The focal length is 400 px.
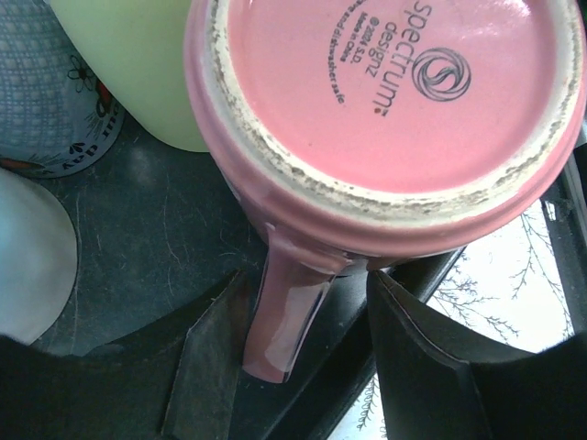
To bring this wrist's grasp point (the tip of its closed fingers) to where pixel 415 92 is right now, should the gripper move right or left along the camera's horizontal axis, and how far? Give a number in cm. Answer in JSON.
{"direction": "right", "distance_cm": 1.7}

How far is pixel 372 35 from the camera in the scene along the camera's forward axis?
78 mm

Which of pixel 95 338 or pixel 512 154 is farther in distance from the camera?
pixel 95 338

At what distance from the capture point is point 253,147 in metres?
0.070

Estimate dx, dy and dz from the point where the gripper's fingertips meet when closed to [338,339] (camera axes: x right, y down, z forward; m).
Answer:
(0.014, 0.034, 0.027)

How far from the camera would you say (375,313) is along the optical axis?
12.0 centimetres

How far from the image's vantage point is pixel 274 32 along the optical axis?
7.6cm

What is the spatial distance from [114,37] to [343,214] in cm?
9.1

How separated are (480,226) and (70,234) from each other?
0.582 ft

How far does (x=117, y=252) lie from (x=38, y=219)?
34 mm

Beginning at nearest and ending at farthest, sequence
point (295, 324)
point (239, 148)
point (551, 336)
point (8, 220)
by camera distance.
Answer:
1. point (239, 148)
2. point (295, 324)
3. point (8, 220)
4. point (551, 336)

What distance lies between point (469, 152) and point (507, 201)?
1.2cm

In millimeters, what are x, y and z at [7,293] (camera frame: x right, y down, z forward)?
(-102, 26, 145)

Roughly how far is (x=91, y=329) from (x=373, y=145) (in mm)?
162

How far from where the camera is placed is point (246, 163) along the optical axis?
71 mm

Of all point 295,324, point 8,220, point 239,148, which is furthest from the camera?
point 8,220

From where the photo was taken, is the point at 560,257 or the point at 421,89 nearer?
the point at 421,89

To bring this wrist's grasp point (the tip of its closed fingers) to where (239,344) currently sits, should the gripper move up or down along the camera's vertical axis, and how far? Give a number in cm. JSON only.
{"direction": "down", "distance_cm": 1.8}

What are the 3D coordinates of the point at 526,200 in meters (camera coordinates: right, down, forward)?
(0.046, -0.004, 0.074)

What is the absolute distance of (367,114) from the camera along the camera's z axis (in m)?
0.074

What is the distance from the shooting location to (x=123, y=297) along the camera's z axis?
0.181 m

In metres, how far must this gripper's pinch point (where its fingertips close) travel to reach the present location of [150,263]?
0.080

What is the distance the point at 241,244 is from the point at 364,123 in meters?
0.122

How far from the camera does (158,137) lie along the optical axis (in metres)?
0.188

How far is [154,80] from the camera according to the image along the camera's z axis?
0.132 m

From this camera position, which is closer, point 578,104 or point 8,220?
point 578,104

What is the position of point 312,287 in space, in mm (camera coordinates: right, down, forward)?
(5, 17, 101)
